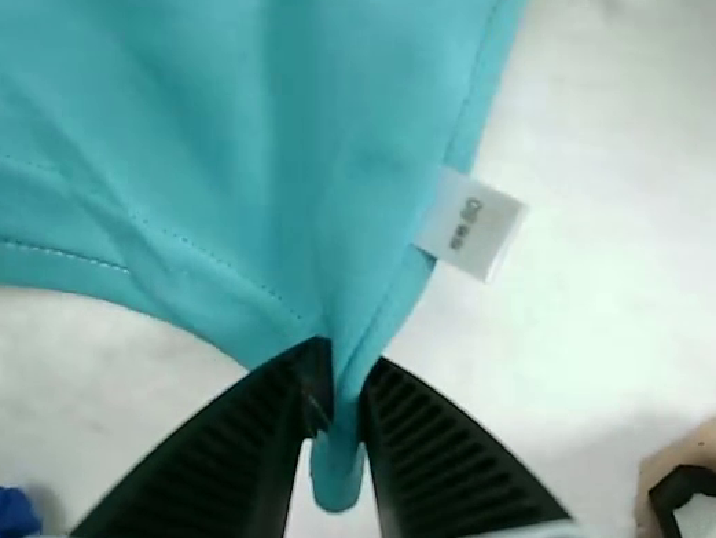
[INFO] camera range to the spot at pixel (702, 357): 6.3 inches
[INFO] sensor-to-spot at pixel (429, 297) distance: 6.2 inches
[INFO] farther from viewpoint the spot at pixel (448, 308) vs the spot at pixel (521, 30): the spot at pixel (448, 308)
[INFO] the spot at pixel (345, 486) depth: 5.6 inches
